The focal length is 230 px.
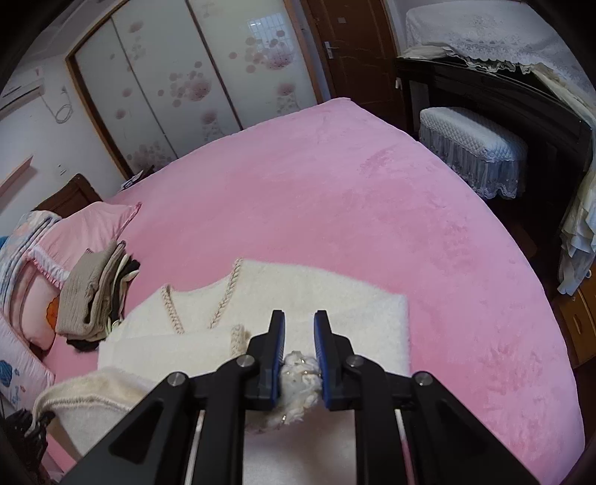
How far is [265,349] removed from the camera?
0.089 m

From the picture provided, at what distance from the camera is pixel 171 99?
1.437m

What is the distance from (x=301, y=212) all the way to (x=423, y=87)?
1.721m

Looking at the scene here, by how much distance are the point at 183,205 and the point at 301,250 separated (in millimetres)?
546

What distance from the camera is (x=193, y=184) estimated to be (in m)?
0.822

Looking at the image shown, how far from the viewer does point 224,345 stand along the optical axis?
0.304 meters

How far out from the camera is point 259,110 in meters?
1.662

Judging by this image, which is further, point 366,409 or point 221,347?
point 221,347

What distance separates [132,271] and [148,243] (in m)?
0.127

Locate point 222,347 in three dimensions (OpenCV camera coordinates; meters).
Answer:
(-0.111, 0.132, 0.303)

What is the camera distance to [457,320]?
0.234 metres

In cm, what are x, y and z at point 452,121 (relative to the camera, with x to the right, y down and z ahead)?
(76.5, -67.3, 78.7)

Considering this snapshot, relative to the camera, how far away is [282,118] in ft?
3.626

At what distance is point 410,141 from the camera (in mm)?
525

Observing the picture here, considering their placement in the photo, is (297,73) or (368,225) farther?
(297,73)

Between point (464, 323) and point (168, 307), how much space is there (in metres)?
0.498

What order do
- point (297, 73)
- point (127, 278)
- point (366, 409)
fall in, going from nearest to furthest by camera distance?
point (366, 409) < point (127, 278) < point (297, 73)

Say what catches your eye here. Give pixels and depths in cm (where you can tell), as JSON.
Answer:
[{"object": "padded stool", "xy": [473, 149], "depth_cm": 71.2}, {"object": "garment", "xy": [89, 402]}]
